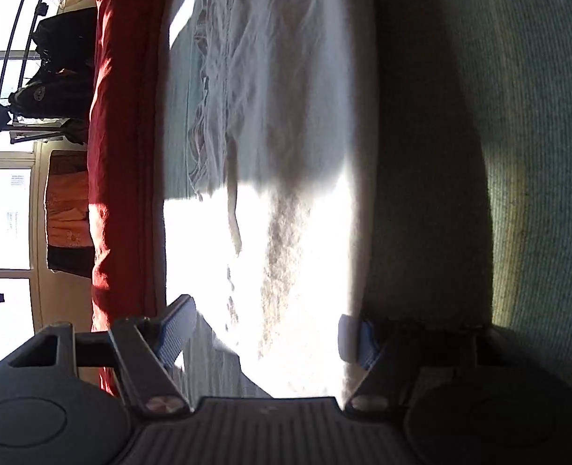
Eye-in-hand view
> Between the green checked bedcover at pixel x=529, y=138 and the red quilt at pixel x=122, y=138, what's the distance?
About 720 millimeters
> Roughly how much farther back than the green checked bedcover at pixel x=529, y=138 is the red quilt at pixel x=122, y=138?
About 572 millimeters
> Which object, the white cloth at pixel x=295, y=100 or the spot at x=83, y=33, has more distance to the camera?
The spot at x=83, y=33
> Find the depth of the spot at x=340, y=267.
About 133 millimeters
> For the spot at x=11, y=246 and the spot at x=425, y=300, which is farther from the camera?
The spot at x=11, y=246
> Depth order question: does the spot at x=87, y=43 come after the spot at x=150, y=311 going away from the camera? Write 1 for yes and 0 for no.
1
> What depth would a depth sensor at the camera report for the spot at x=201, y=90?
About 374 millimeters
